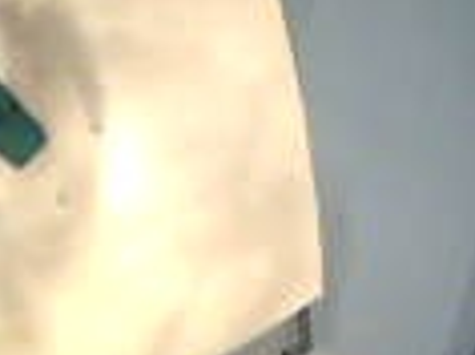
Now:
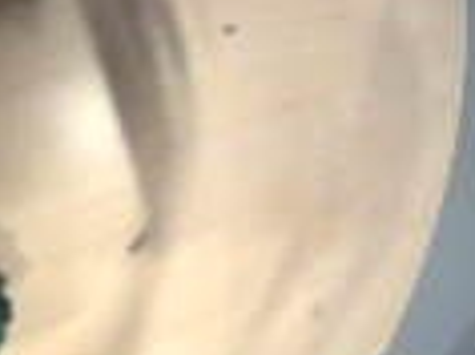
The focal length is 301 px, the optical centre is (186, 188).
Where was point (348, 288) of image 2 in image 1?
[220, 191]
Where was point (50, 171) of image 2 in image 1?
[68, 106]
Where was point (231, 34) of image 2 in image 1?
[121, 66]
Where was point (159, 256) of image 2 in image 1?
[102, 140]
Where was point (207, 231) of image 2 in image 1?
[120, 133]
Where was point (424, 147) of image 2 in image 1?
[255, 109]
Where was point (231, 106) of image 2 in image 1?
[123, 88]
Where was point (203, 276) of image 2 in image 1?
[121, 153]
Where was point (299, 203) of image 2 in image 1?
[162, 127]
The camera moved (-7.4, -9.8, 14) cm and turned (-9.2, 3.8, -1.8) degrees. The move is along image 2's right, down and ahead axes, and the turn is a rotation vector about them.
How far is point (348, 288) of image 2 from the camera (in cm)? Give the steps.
Match in image 1: (220, 191)
Lens distortion: too large to triangulate
Depth: about 14.9 cm
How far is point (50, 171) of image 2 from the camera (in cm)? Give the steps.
Match in image 1: (68, 106)
Lens distortion: too large to triangulate
Depth: about 6.3 cm
